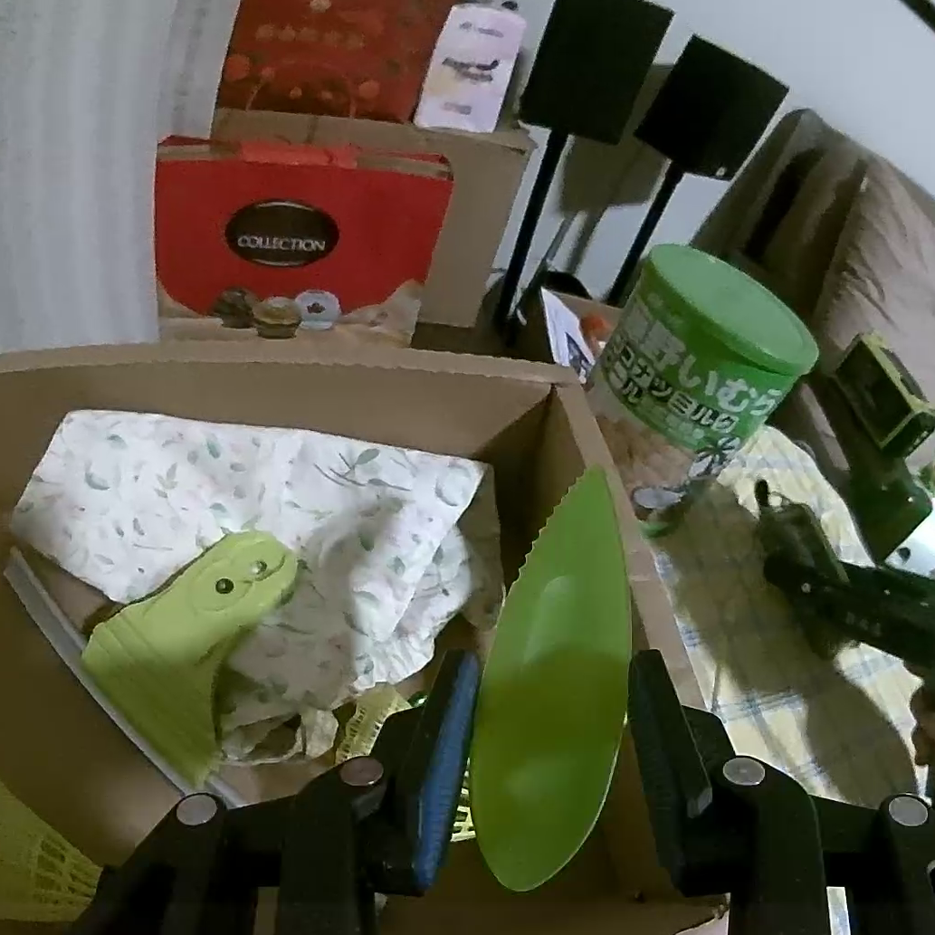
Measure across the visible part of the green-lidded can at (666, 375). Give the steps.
Physical size: about 8.8 cm
Opposite edges: (615, 331), (745, 443)
Apparent size = sqrt((745 - 615)^2 + (443 - 331)^2) = 172 px
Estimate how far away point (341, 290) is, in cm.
52.9
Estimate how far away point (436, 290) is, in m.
0.655
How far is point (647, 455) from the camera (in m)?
0.287
